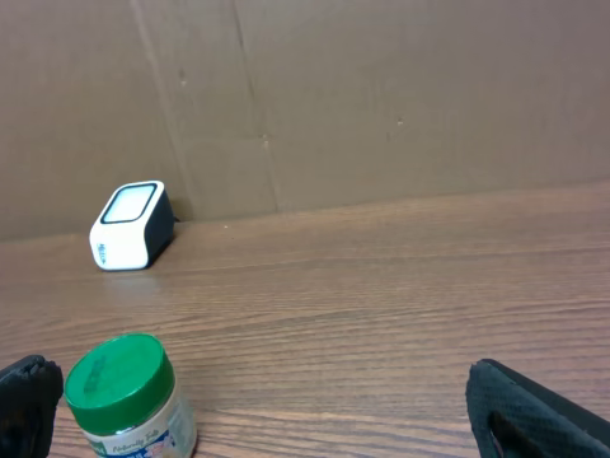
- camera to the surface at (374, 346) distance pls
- about 0.362 m
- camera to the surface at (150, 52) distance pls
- about 0.577 m
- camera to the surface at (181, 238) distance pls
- about 0.635 m
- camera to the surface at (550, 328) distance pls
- about 0.350 m
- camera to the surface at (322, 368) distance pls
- about 0.349 m
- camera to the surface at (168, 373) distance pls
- about 0.266 m
